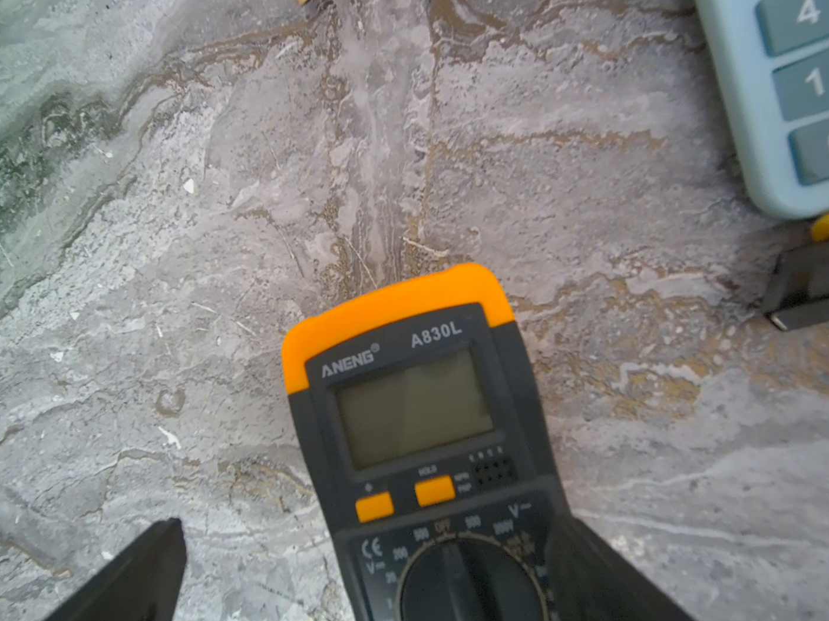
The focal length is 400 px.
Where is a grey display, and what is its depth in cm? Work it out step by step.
Pixel: (413, 410)
Edges: (345, 431), (480, 388)
Span in the image = √((480 - 345)² + (431 - 388)²) = 142 px
Physical span ≈ 4.1 cm
Distance from the camera = focal length · physical span / span in the image = 400 · 4.1 / 142 = 11.5 cm
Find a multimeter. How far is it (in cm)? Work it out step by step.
Pixel: (410, 374)
Edges: (325, 519), (553, 460)
Span in the image = √((553 - 325)² + (519 - 460)²) = 236 px
Physical span ≈ 6.5 cm
Distance from the camera = focal length · physical span / span in the image = 400 · 6.5 / 236 = 11.0 cm
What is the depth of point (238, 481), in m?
0.16
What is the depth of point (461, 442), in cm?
10.9
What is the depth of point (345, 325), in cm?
12.0
